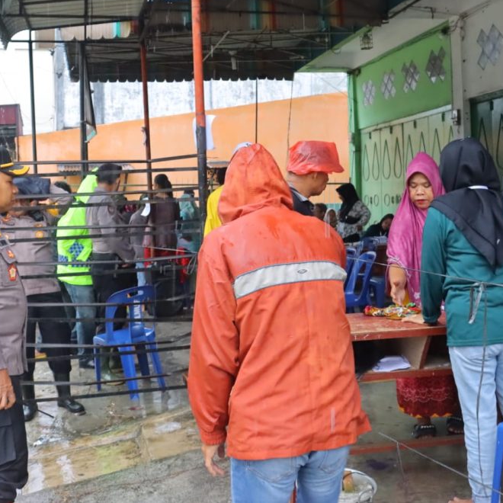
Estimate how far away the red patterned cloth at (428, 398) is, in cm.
374.8
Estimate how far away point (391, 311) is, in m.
3.484
